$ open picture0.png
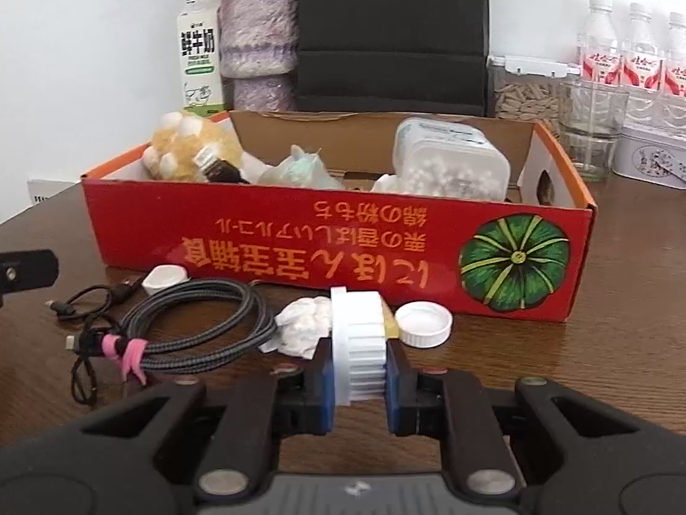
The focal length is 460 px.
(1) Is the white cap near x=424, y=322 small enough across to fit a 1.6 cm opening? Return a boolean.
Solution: false
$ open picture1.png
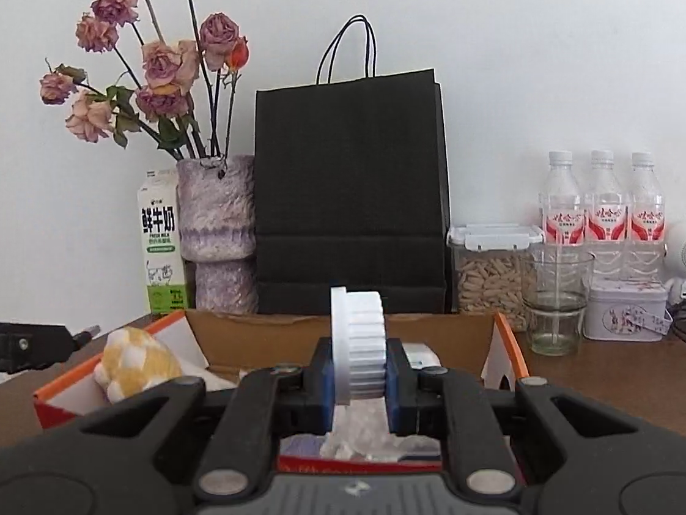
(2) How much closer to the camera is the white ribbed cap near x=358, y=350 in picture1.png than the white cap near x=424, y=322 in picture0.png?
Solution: 11.9 cm
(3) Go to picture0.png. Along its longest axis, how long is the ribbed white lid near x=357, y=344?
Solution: 3.0 cm
